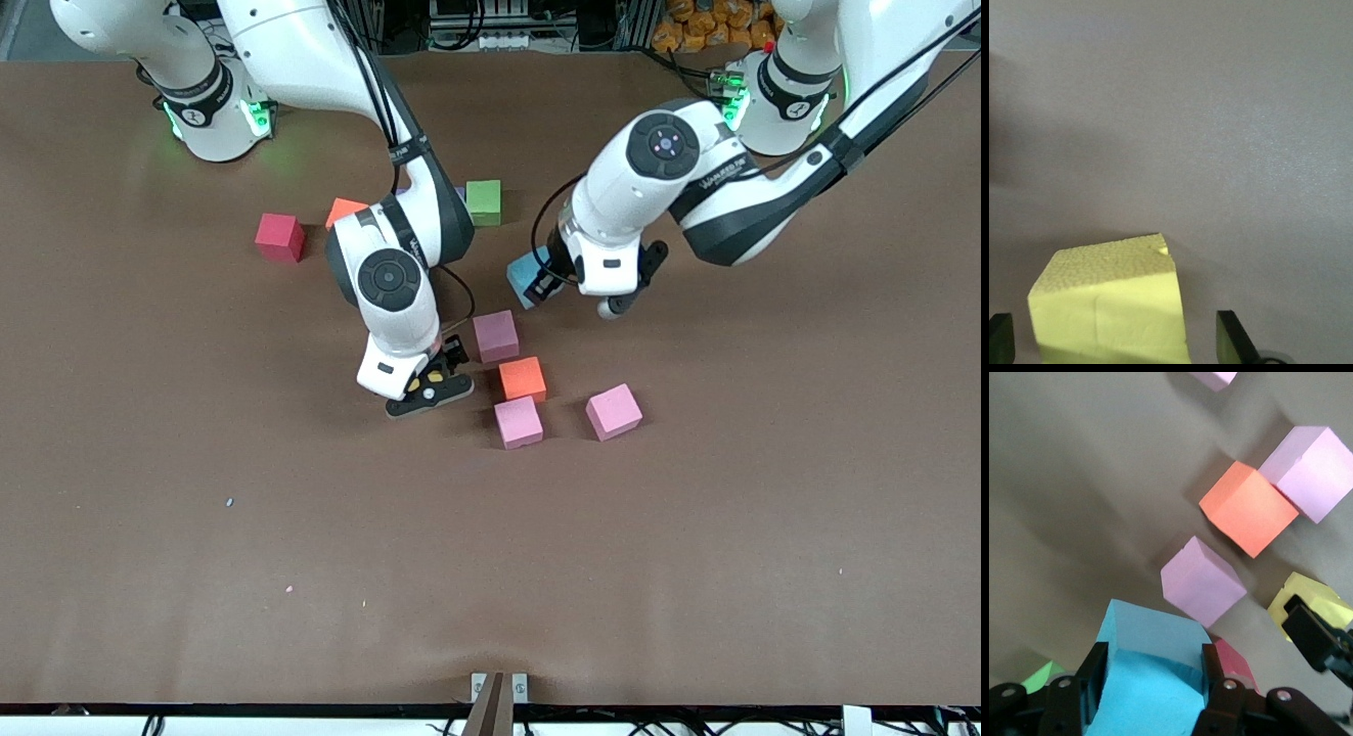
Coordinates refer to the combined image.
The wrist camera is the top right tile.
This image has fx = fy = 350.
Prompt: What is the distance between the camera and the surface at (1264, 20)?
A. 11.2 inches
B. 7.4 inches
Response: B. 7.4 inches

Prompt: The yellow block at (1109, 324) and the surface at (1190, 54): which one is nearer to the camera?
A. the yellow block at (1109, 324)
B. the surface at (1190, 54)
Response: A. the yellow block at (1109, 324)

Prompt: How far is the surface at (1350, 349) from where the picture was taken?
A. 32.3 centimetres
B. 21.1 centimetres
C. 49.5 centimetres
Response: B. 21.1 centimetres

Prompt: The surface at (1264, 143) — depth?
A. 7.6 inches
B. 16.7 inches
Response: A. 7.6 inches

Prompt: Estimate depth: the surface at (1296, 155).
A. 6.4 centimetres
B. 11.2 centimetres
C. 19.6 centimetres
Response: C. 19.6 centimetres

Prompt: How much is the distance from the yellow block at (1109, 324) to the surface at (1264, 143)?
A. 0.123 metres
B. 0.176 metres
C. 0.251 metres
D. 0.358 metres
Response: A. 0.123 metres

